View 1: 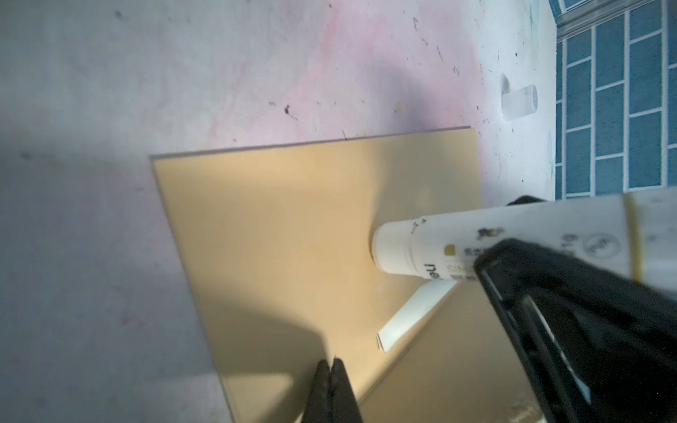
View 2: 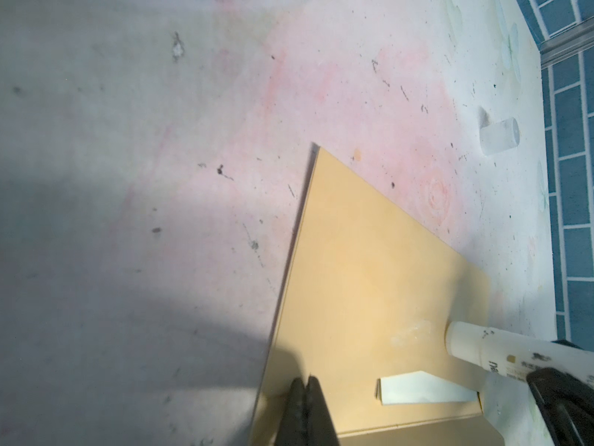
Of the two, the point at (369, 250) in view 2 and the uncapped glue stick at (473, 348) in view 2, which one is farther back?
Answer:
The uncapped glue stick at (473, 348) in view 2 is more distant.
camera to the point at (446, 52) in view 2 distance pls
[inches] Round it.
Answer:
The point at (446, 52) in view 2 sits about 8 inches away.
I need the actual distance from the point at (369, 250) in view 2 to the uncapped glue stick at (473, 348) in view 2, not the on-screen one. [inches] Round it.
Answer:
Somewhere around 4 inches.
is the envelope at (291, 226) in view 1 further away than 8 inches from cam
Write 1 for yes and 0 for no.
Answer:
0
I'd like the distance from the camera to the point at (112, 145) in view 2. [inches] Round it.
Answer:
It's roughly 3 inches from the lens.
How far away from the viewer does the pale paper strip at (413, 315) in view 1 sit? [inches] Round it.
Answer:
That's 5 inches.
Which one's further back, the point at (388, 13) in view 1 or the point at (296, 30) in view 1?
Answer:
The point at (388, 13) in view 1 is the more distant one.
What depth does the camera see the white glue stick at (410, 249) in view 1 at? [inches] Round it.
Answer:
Depth: 4 inches.
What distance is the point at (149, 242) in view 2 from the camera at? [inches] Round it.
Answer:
Approximately 3 inches.
